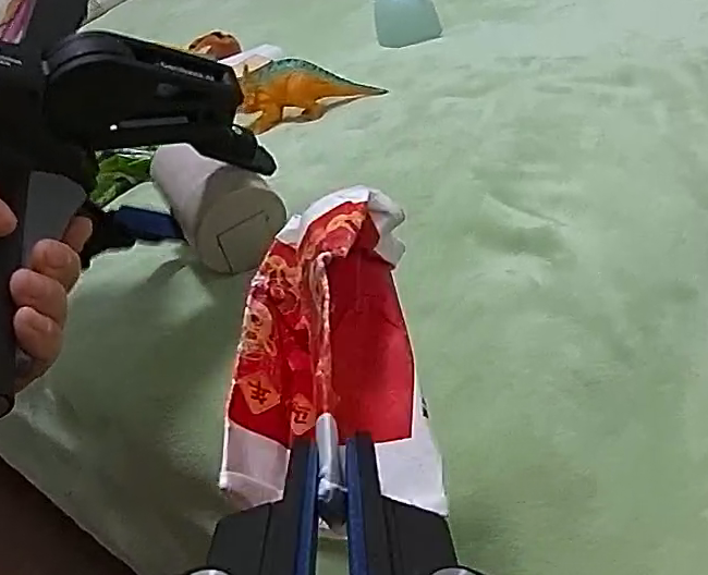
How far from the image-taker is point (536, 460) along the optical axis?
221 millimetres

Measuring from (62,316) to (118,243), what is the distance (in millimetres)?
121

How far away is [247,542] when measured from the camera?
0.09 metres

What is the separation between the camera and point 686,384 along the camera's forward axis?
0.24m

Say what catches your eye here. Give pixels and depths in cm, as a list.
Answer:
- red wrapper (329, 335): 13.3 cm
- cup (220, 194): 31.4 cm

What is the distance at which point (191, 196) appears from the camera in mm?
320

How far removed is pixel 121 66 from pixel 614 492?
0.23 metres

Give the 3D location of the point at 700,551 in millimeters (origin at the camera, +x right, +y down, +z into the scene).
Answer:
(117, 88, 191)

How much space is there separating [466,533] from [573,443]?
0.05m

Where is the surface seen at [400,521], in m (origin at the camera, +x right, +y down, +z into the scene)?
(0.007, 0.036, 0.098)

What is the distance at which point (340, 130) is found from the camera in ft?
1.48

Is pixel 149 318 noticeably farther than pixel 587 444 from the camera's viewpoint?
Yes

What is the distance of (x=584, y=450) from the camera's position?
0.733 feet

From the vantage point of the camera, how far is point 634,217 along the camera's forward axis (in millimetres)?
300

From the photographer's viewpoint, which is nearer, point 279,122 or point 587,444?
point 587,444

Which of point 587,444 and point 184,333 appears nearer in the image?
point 587,444

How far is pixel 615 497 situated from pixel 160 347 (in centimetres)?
21.2

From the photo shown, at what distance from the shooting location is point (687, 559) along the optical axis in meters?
0.19
